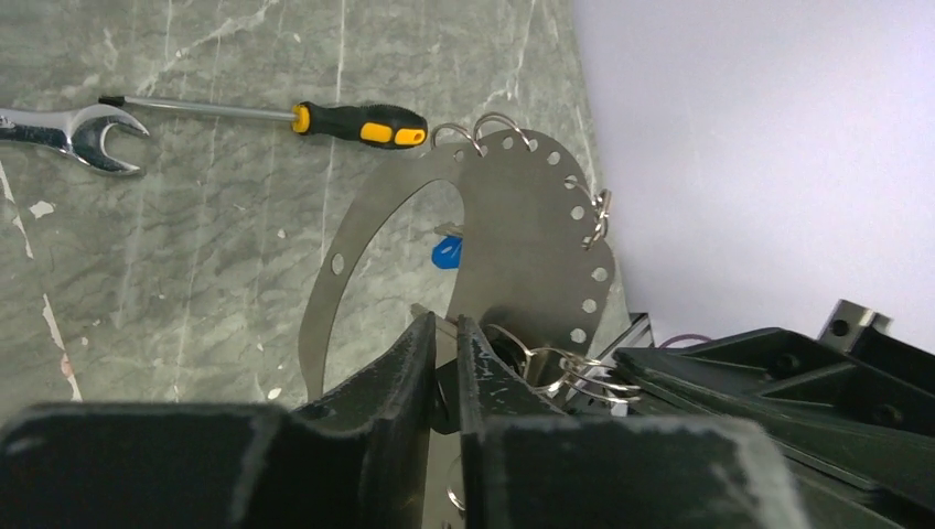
If the arm drove the camera straight at either of the wrench @ (77, 132) or the screwdriver @ (357, 122) at the same speed, which would leave less time to stop before impact?
Answer:
The wrench
Which side of the wrench @ (77, 132) is the midpoint between the wrench @ (77, 132) and the screwdriver @ (357, 122), right or left?
Answer:
Right
Going sideways from the left border of the picture to the screwdriver @ (357, 122), would the path cross the wrench @ (77, 132)'s horizontal position?
Answer:
Yes
